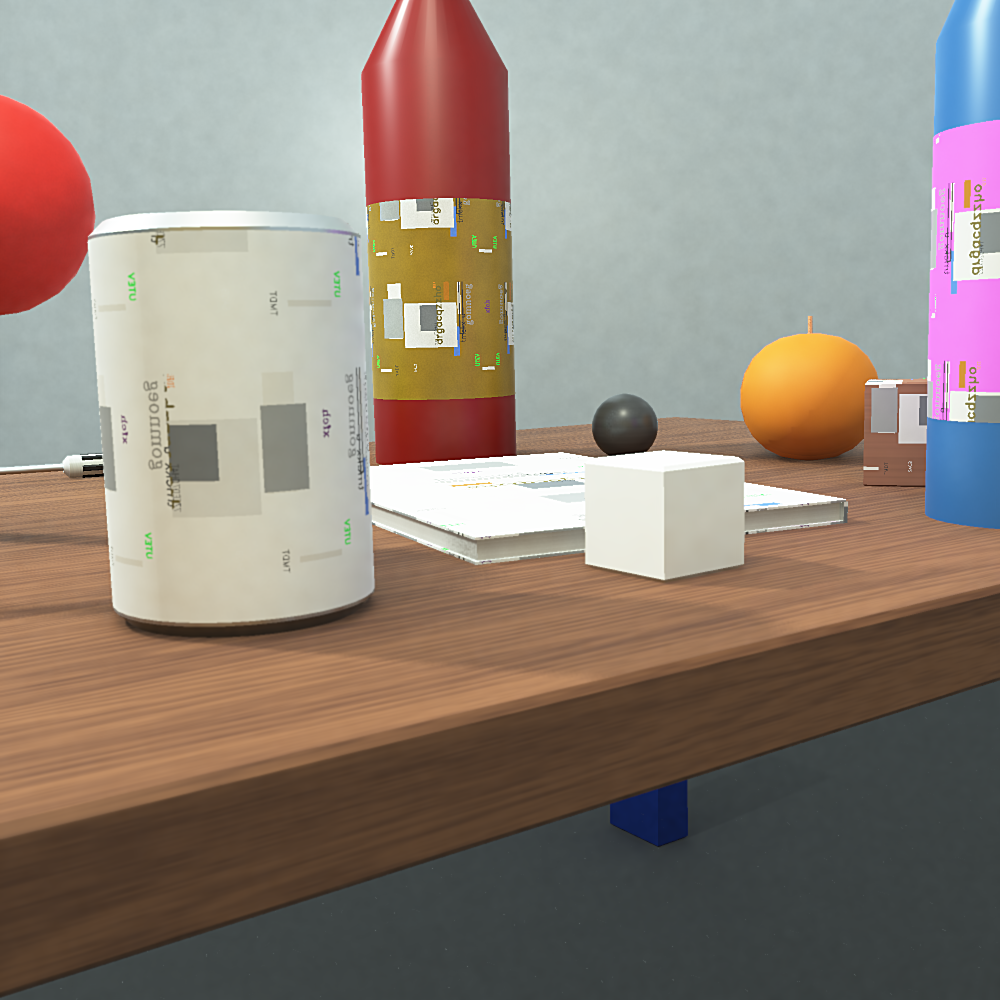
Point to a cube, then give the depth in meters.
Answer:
(664, 514), 0.370 meters

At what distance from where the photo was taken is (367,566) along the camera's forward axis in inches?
13.54

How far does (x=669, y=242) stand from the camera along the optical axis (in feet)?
12.368

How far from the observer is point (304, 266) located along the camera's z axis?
313 mm

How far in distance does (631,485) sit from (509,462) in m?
0.266

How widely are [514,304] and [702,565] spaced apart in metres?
3.506

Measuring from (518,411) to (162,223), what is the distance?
11.750ft

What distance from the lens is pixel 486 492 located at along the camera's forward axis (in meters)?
0.525

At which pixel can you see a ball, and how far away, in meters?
(624,425), 0.711 meters

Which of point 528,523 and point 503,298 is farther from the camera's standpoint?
point 503,298

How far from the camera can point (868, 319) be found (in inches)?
148.00

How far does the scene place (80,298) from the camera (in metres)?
3.926

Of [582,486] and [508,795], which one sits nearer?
[508,795]

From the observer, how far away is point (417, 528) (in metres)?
0.463

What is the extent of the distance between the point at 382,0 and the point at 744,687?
3.803 meters

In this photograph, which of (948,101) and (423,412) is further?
(423,412)

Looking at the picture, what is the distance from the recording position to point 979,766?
2.210 meters

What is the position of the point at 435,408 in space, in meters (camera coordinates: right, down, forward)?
(-0.038, -0.054, 0.711)

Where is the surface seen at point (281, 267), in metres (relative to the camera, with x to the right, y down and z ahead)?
(-0.056, -0.059, 0.309)
